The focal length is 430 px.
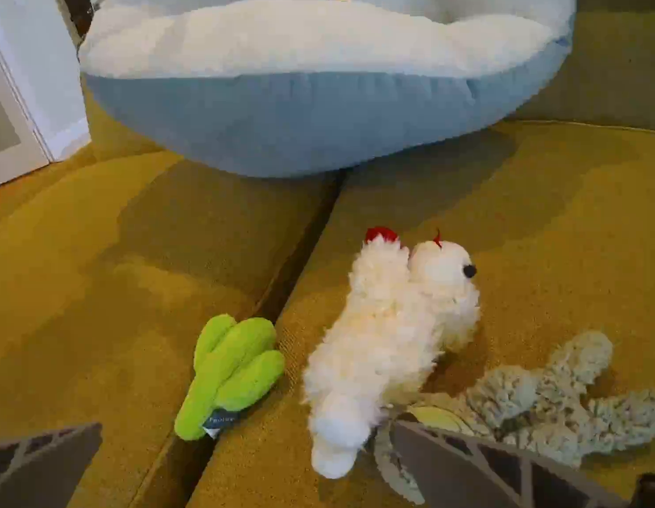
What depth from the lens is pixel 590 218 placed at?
0.372 m

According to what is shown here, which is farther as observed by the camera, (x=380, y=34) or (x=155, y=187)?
(x=155, y=187)

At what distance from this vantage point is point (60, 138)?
10.476ft

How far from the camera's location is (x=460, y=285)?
0.266 m

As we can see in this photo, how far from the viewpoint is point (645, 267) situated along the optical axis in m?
0.320

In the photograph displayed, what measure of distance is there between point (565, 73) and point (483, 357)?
1.510 feet

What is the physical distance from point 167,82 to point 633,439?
40.8 centimetres

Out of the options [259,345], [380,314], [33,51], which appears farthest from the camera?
[33,51]

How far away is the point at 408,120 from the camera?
1.176ft

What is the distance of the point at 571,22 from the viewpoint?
0.416 meters

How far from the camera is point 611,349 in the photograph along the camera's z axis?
245 millimetres

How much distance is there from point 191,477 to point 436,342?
19.7 cm

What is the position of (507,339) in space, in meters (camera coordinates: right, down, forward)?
(0.118, 0.054, 0.286)

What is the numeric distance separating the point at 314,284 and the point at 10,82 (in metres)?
3.481

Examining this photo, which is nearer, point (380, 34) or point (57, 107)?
point (380, 34)

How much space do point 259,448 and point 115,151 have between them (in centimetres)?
77.7

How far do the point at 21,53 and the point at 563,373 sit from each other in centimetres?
381.2

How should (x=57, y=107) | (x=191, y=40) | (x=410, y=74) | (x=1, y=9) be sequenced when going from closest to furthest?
1. (x=410, y=74)
2. (x=191, y=40)
3. (x=1, y=9)
4. (x=57, y=107)

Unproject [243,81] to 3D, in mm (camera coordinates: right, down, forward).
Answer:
(-64, -139, 343)

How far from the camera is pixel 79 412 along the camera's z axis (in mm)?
276

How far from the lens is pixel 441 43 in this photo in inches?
13.64

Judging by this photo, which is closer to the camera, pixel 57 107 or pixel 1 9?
pixel 1 9

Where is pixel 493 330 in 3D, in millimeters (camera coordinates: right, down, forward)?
(111, 49, 293)
